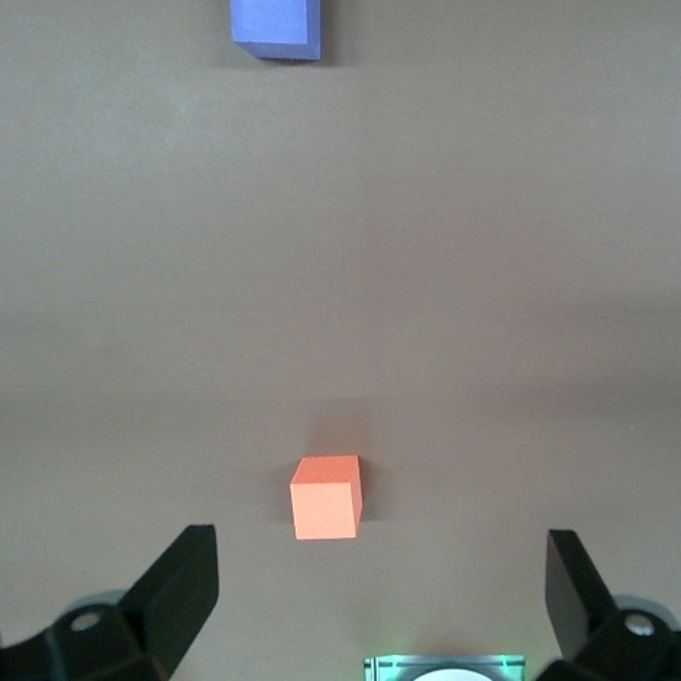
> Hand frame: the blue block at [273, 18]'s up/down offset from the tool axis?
276 millimetres up
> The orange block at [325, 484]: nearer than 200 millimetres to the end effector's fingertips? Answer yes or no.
No
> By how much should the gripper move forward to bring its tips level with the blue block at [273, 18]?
About 309 millimetres
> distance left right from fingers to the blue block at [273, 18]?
105 millimetres left
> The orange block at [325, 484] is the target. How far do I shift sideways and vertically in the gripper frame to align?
83 millimetres left, then 131 millimetres down
